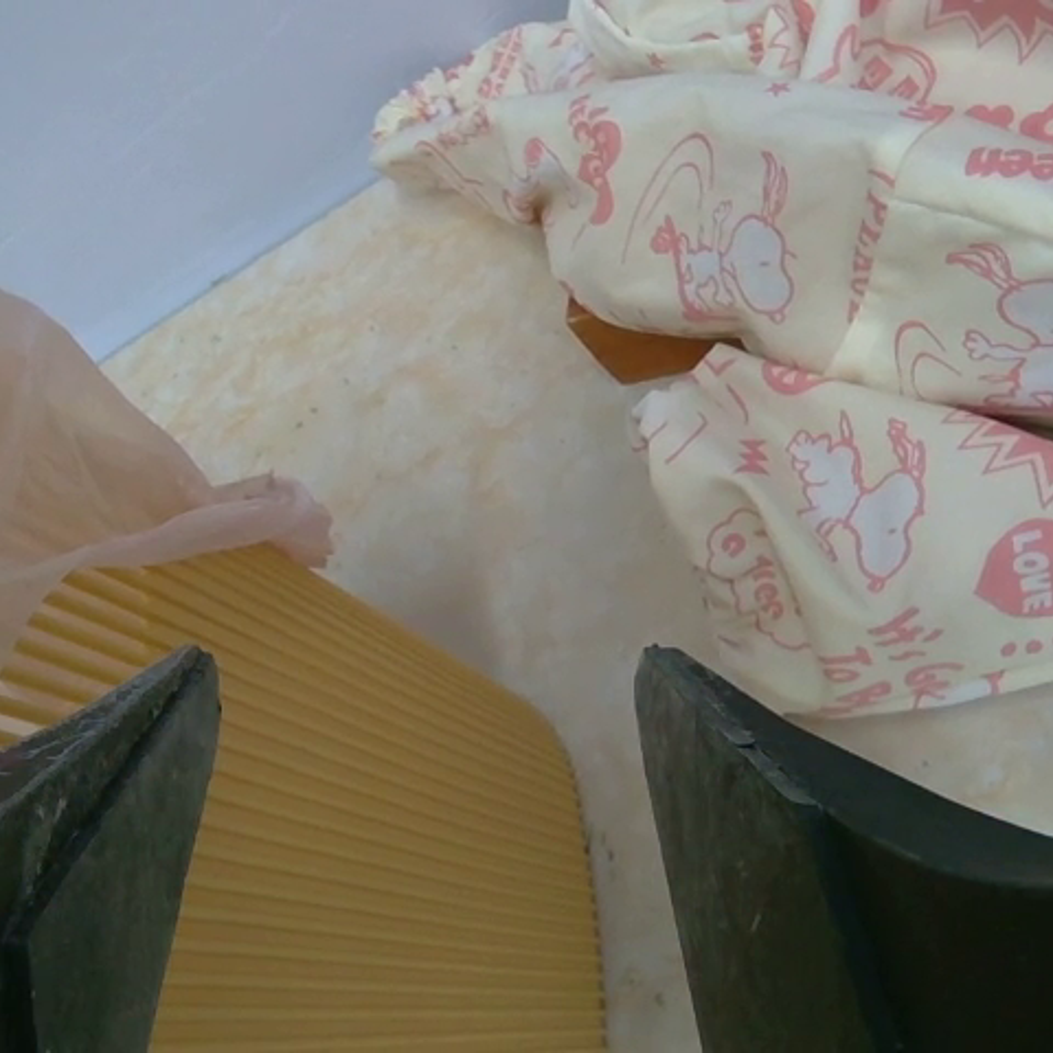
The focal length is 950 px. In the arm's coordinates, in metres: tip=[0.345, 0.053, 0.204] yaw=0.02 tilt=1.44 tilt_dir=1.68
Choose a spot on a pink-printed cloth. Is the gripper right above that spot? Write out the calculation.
Pink-printed cloth: pixel (1014, 209)
Going straight down, the gripper lands at: (808, 869)
Error right in the image: about 0.103 m
Error up in the image: about 0.113 m
Image right, in the arm's axes = (cos(yaw), sin(yaw)) = (cos(0.02), sin(0.02)) = (1.000, 0.020)
Image up, in the arm's axes = (-sin(yaw), cos(yaw)) = (-0.020, 1.000)
Move = error right * image right + error up * image up = 0.103 * (1.000, 0.020) + 0.113 * (-0.020, 1.000) = (0.101, 0.115) m
New position = tip + move = (0.345, 0.053) + (0.101, 0.115) = (0.446, 0.168) m
Length of the move = sqrt(0.101^2 + 0.115^2) = 0.153 m
Lined up (within 0.02 m)? 0.153 >= 0.02, so no
